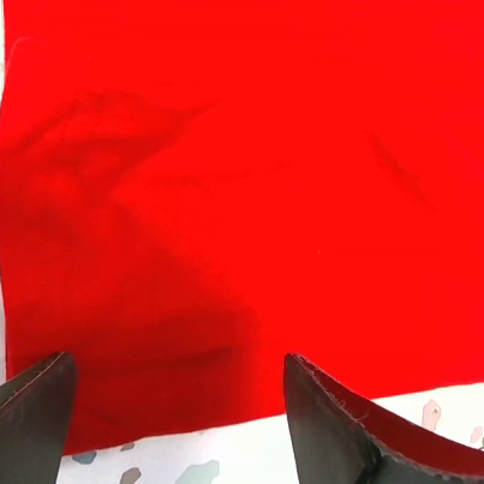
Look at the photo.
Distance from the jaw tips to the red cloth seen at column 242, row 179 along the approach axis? 5.7 cm.
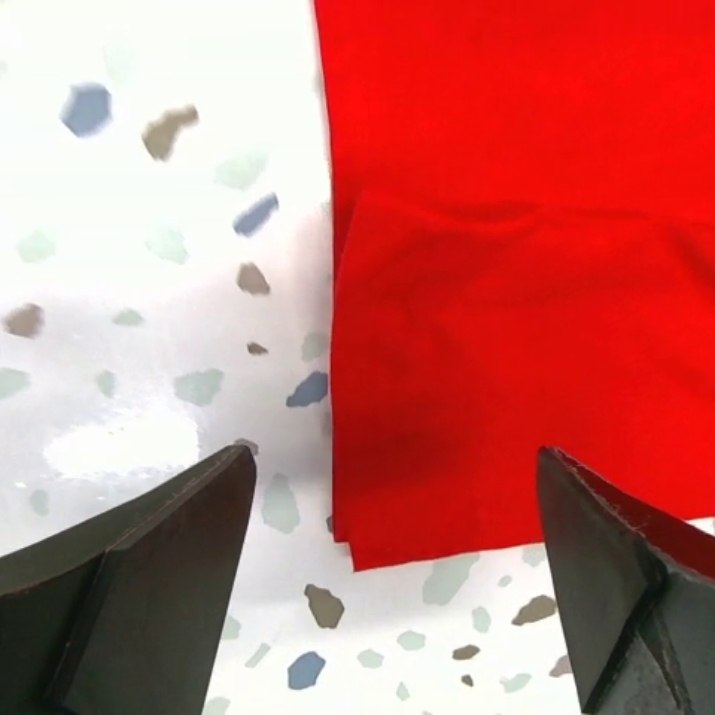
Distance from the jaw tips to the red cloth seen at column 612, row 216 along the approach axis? 8.8 cm.
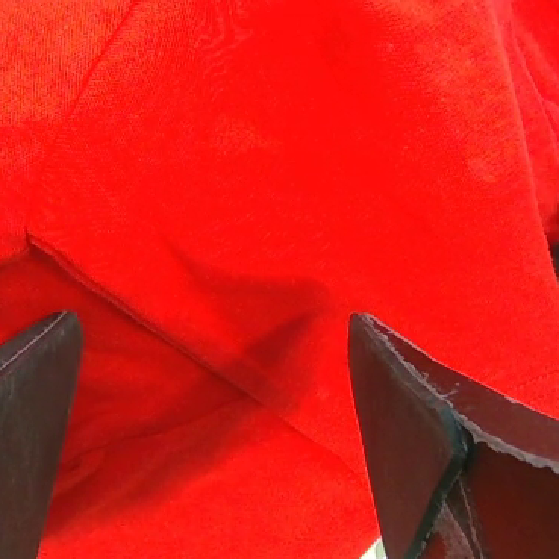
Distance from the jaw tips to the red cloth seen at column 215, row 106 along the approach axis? 3.9 cm.
